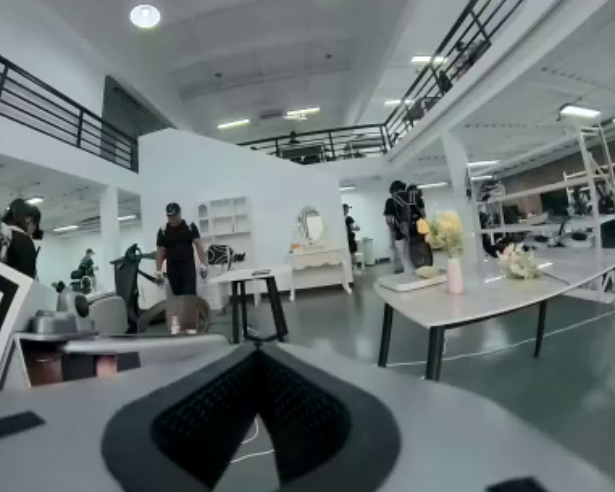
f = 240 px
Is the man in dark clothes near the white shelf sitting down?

No, he is standing.

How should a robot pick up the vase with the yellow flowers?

Grip the vase body gently, keep it upright, and avoid crushing the flowers.

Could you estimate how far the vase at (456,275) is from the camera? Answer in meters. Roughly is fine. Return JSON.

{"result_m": 0.8}

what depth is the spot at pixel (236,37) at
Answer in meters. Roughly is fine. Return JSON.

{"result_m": 4.5}

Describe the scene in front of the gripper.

It is a large, bright indoor space with white walls, a grey floor and an upper level behind dark railings. Several tables and pieces of furniture are spread around, including a white dressing table with a mirror and a light-topped table holding flowers. A few people in dark clothing are in the background.

